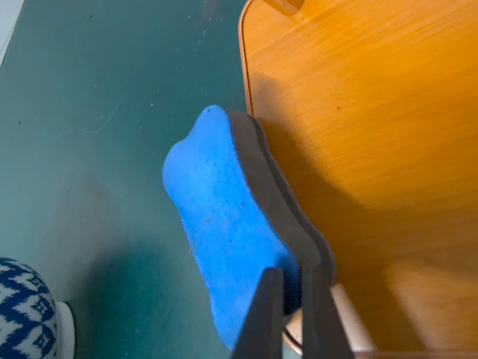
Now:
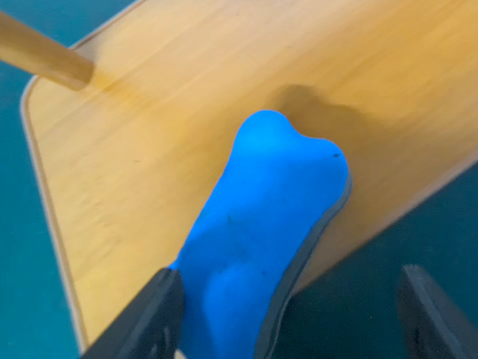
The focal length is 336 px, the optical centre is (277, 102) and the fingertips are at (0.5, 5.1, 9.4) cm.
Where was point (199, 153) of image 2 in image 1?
[417, 119]
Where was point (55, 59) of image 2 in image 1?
out of view
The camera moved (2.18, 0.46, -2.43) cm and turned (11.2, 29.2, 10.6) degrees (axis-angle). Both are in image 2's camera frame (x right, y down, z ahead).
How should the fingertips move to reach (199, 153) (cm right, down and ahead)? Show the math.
Match in image 1: (417, 119)
Lens distortion: small
Corrected for the turn = (417, 119) rotated by (-11.2, -29.2, -10.6) degrees = (246, 174)
Shift in x = 246 - 199 = 47 px
Pixels from centre = 246 - 277 = -31 px
Depth = (focal length * move right - pixels from centre * move ahead) / shift = (336 * 2.18 - (-31) * (-2.43)) / 47 = (732.48 - 75.33) / 47 = 657.15 / 47 = 14.0 cm
Right of the camera = (x - centre x) * depth / focal length = (199 - 277) * 14.0 / 336 = -3.2 cm
Down from the camera = (y - centre y) * depth / focal length = (153 - 102) * 14.0 / 336 = 2.1 cm
From the fingertips = (right, down, depth) - fingertips = (-3.2, 2.1, 14.0) - (0.5, 5.1, 9.4) = (-3.7, -3.0, 4.6) cm
Between the fingers? no
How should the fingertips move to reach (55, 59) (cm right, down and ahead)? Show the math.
Match in image 1: out of view, so can't triangulate
Depth ≈ 14.2 cm
Right of the camera ≈ -9.5 cm
Down from the camera ≈ -1.7 cm
From the fingertips = (right, down, depth) - fingertips = (-9.5, -1.7, 14.2) - (0.5, 5.1, 9.4) = (-10.0, -6.8, 4.8) cm
Between the fingers? no
